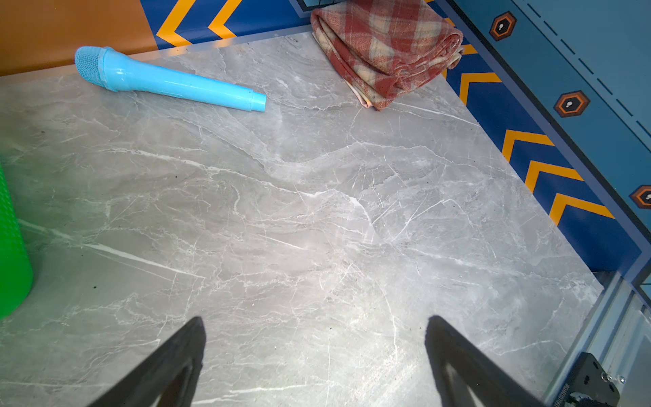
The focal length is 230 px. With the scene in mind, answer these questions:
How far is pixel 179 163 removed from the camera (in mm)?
311

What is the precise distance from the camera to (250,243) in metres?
0.300

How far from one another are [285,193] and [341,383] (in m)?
0.236

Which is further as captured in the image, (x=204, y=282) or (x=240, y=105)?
(x=240, y=105)

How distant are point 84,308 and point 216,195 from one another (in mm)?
169

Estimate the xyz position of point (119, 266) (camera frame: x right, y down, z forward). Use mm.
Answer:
(-222, 71, 256)

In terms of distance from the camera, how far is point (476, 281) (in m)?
0.370

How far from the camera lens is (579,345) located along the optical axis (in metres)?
0.381

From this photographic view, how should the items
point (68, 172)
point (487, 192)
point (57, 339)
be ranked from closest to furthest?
point (57, 339), point (68, 172), point (487, 192)

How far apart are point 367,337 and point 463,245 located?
226 mm

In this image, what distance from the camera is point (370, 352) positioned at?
0.962 feet

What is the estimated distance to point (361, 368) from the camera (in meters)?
0.284

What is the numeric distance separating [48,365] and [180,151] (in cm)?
24.2

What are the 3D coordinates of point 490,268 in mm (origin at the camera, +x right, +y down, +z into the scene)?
(295, 110, 387)

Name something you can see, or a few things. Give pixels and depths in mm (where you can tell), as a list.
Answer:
- folded red-and-cream plaid skirt (387, 46): 402 mm
- green mesh basket (10, 247)
- light-blue tube (169, 82): 311 mm

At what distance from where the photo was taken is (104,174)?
0.283 meters

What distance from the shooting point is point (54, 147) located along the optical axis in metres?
0.279

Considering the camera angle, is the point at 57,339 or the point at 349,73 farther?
the point at 349,73
